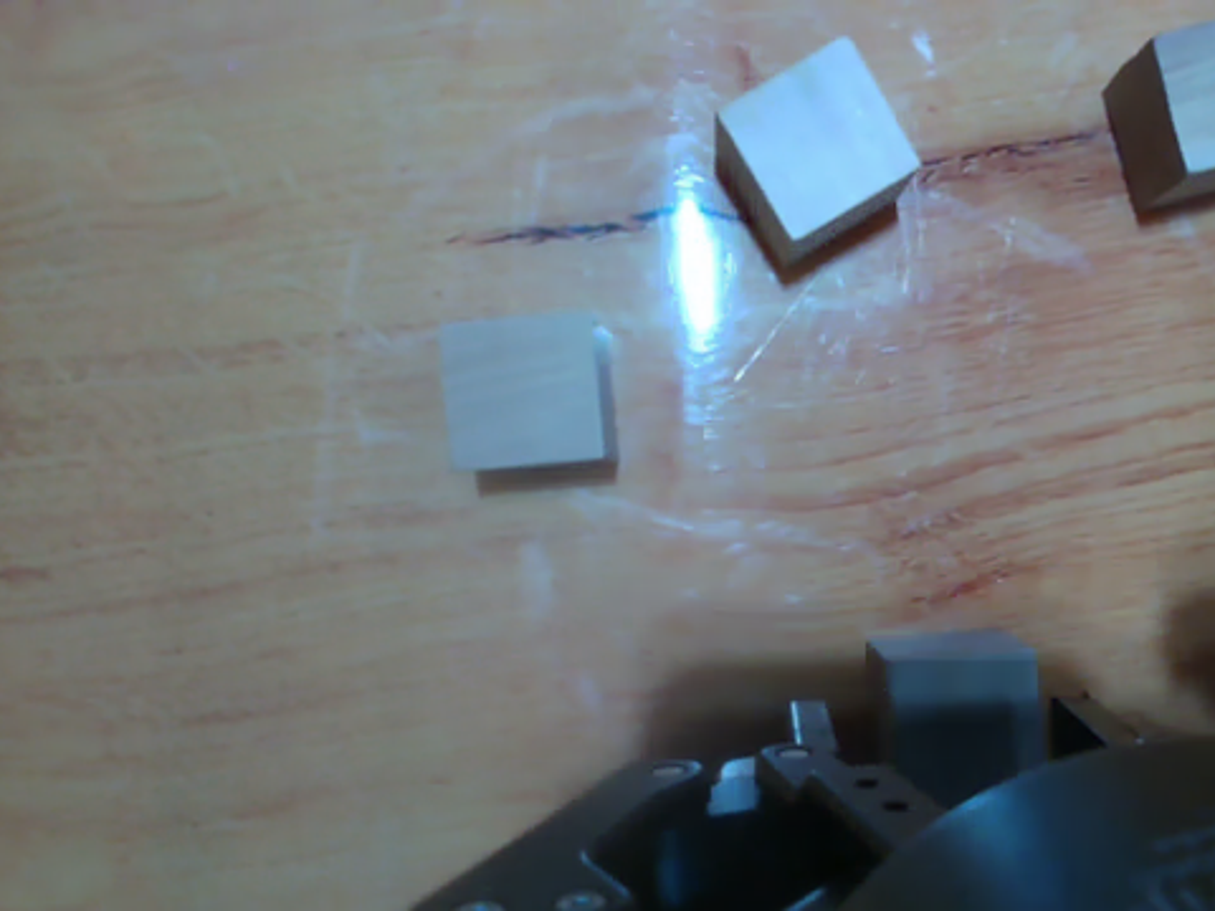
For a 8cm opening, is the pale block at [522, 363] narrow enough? yes
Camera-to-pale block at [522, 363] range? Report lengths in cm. 22.0cm
